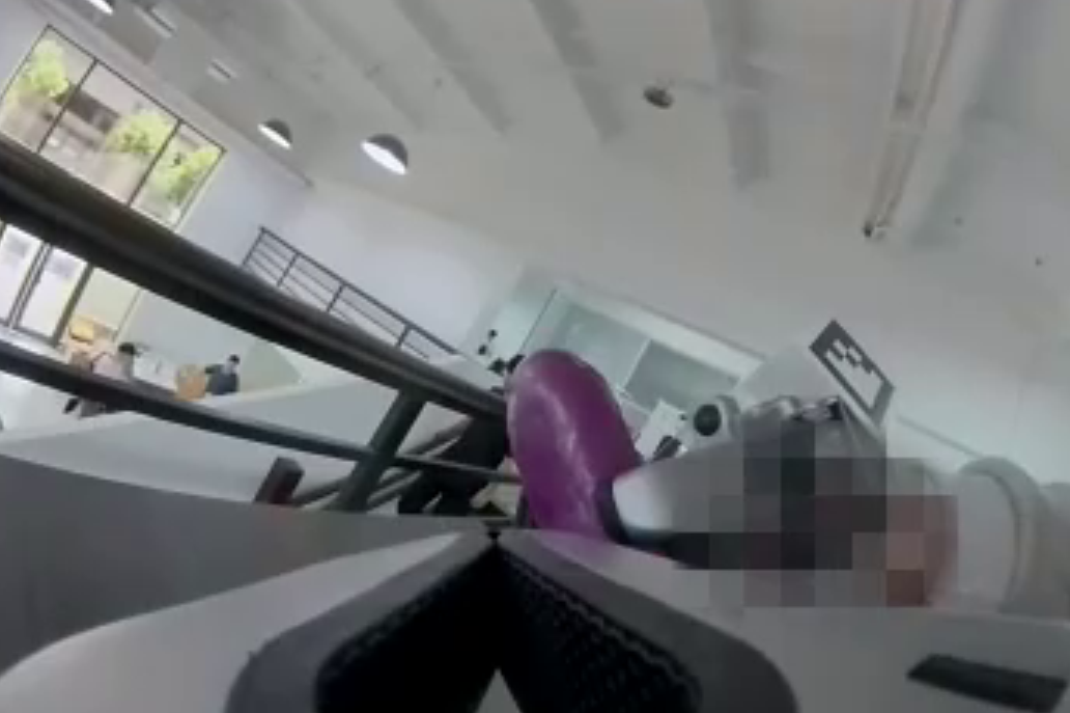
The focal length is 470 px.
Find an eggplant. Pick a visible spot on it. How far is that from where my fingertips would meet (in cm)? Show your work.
Where the fingertips would meet: pixel (528, 517), depth ≈ 11.0 cm
Eggplant: pixel (564, 437), depth ≈ 18.3 cm
Forward = object depth − fingertip depth = 18.3 − 11.0 = 7.3 cm
Right of the fingertips ≈ 2.0 cm
Down from the fingertips ≈ 0.1 cm
Distance = √(forward² + right² + down²) = √(7.3² + 2.0² + 0.1²) = 7.6 cm
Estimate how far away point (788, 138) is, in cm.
310.2
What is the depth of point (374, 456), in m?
0.943
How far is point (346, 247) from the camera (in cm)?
598.0
